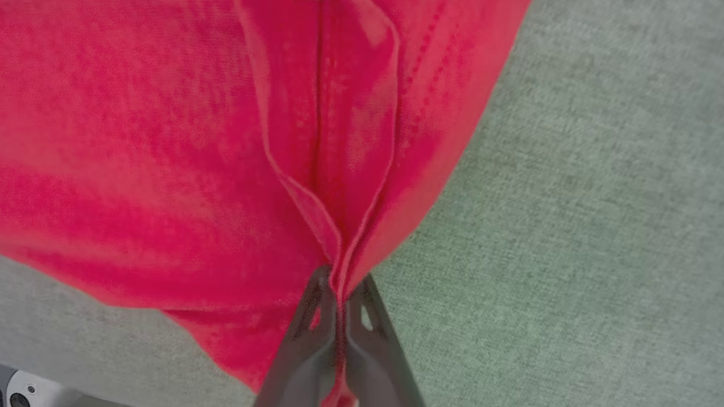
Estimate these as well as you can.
Tell me which of the spot at <626, 376> and the spot at <142, 71> sits nearer to the lens. -> The spot at <142, 71>.
What's the range from the camera to the spot at <631, 17> in inches? -> 3.6 in.
What's the camera depth reading for the spot at <289, 133> in inches? -> 3.5 in.
Say whether the spot at <323, 81> sits closer to the lens than the spot at <721, 392> does. -> Yes.
Distance from camera to the spot at <212, 141>: does it exceed 2.8 in? -> Yes.
